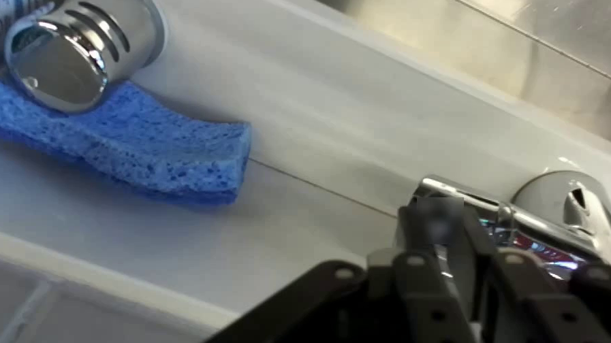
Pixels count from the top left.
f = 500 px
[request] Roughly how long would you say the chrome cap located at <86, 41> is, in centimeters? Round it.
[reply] It's 7 centimeters long.
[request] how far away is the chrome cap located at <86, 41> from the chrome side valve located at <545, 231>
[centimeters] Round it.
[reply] Looks like 21 centimeters.
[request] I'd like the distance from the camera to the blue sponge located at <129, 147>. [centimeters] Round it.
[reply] It's roughly 22 centimeters from the lens.
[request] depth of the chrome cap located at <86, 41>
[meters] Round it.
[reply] Roughly 0.20 meters.
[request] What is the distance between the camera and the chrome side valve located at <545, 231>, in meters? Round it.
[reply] 0.22 meters, roughly.
